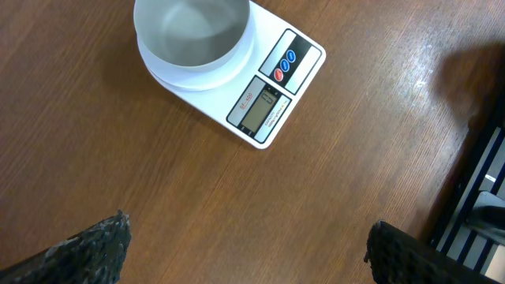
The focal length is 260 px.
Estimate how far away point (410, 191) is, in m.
0.32
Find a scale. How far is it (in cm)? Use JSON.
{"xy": [246, 93], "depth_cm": 31.5}
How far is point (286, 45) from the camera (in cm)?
32.1
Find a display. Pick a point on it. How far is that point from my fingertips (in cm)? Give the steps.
Where the fingertips would meet: at (250, 233), depth ≈ 9.5 cm
Display: at (265, 102), depth ≈ 31.6 cm
Forward = object depth − fingertip depth = 31.6 − 9.5 = 22.1 cm
Right of the fingertips ≈ 1.7 cm
Down from the fingertips ≈ -8.3 cm
Distance = √(forward² + right² + down²) = √(22.1² + 1.7² + (-8.3)²) = 23.7 cm
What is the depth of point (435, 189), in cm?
31.8
